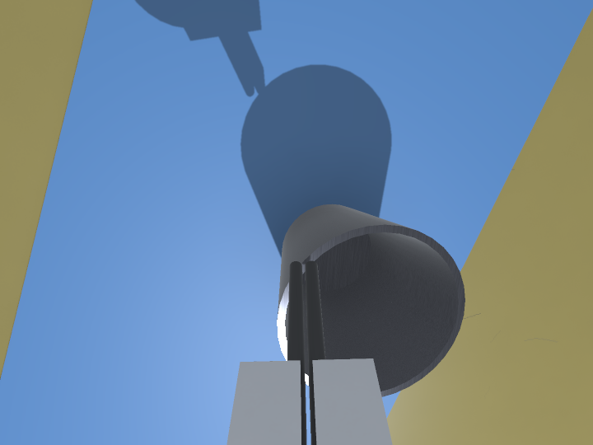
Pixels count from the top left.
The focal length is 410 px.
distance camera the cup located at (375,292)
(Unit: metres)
0.221 m.
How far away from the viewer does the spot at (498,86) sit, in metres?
0.224 m.
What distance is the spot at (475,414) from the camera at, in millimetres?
292 mm.
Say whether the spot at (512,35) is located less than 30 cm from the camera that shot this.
Yes.
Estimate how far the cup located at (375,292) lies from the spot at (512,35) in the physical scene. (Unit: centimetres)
15.5 cm.
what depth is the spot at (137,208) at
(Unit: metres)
0.212 m.
